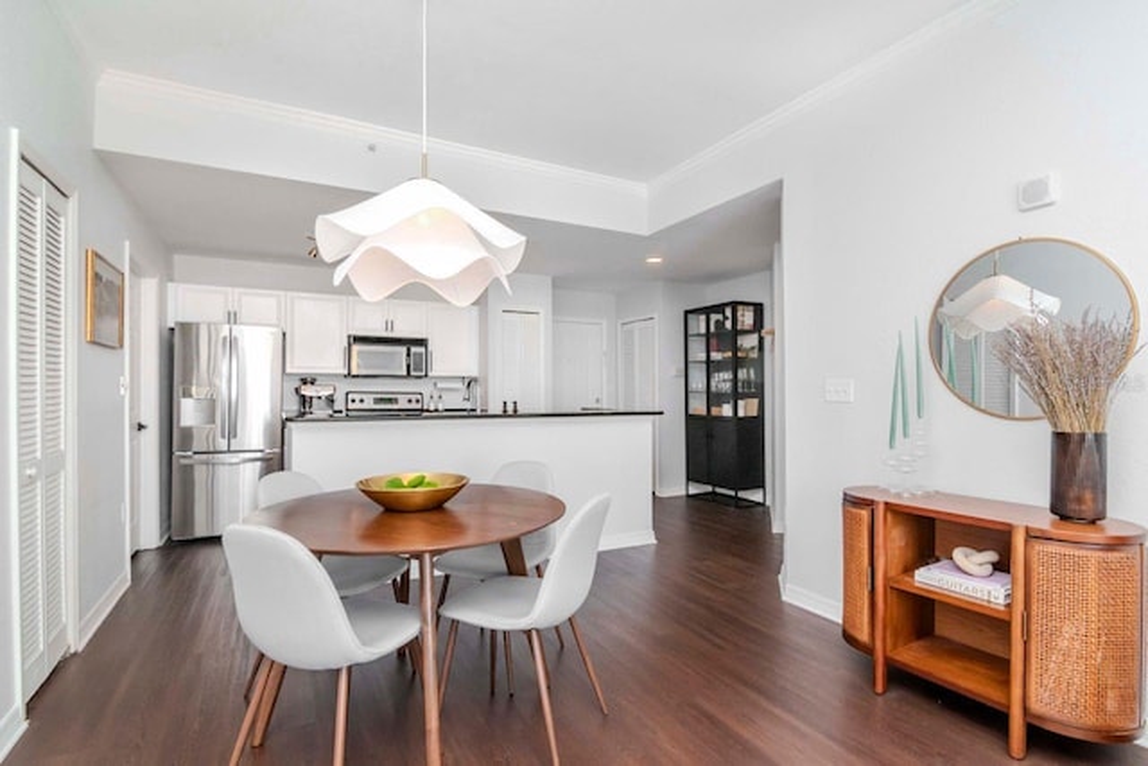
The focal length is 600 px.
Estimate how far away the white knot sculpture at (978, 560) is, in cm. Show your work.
Edges: (951, 555), (999, 562)
Real span: about 17.6 cm
Span in the image = sqrt((999 - 951)^2 + (562 - 555)^2) = 49 px
Depth = focal length * real span / span in the image = 600 * 17.6 / 49 = 215.5 cm
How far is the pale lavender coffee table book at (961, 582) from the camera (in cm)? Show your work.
Edges: (914, 571), (1011, 591)
Real span: about 34.9 cm
Span in the image = sqrt((1011 - 914)^2 + (591 - 571)^2) = 99 px
Depth = focal length * real span / span in the image = 600 * 34.9 / 99 = 211.5 cm
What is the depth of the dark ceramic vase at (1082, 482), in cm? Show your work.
Edges: (1079, 432), (1078, 522)
Real span: about 27.9 cm
Span in the image = sqrt((1079 - 1078)^2 + (522 - 432)^2) = 90 px
Depth = focal length * real span / span in the image = 600 * 27.9 / 90 = 186.0 cm
